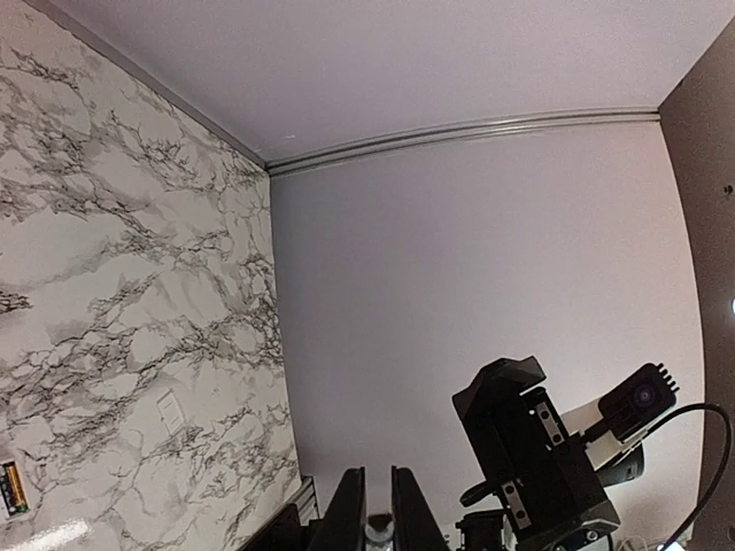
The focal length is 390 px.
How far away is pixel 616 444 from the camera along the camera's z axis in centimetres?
21.3

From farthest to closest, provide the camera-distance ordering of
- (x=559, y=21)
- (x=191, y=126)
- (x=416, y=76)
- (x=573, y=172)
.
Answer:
(x=573, y=172)
(x=416, y=76)
(x=191, y=126)
(x=559, y=21)

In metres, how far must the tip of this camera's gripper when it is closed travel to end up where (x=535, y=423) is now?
0.195

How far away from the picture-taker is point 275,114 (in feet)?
2.171

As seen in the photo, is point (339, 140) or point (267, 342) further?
point (339, 140)

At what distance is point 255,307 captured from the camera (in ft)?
2.331

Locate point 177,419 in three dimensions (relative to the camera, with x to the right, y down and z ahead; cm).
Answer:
(-26.0, 17.9, 44.5)

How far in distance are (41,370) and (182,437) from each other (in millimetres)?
226

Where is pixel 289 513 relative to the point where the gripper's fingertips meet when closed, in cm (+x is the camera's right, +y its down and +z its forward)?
(-16.9, 40.2, 57.2)

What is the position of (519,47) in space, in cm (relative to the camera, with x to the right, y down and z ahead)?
(24.0, -39.0, 53.0)

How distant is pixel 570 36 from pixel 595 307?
52.5 cm

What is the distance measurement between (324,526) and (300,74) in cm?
63.6

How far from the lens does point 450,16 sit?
45.7 centimetres

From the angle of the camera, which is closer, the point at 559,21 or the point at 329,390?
the point at 559,21

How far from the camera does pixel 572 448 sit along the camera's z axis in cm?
21.5

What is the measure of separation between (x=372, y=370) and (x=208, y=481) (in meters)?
0.414

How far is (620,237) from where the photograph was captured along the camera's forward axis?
2.348 feet

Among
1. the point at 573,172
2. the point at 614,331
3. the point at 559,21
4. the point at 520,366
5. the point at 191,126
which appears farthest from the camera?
the point at 573,172

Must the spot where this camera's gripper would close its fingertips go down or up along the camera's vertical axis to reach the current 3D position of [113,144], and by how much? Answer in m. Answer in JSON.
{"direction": "up", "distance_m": 0.226}

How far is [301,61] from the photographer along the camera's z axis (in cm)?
52.5

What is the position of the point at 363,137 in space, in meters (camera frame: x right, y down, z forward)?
(-0.024, -0.321, 0.809)

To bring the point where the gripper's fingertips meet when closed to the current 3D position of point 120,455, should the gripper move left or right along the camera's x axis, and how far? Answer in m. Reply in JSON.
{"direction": "left", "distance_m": 0.282}

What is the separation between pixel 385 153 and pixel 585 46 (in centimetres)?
48.5

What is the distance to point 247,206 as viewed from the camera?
0.728m

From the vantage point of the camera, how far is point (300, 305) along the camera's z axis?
0.840 m

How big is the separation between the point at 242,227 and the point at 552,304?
24.89 inches

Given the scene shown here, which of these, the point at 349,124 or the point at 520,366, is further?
the point at 349,124
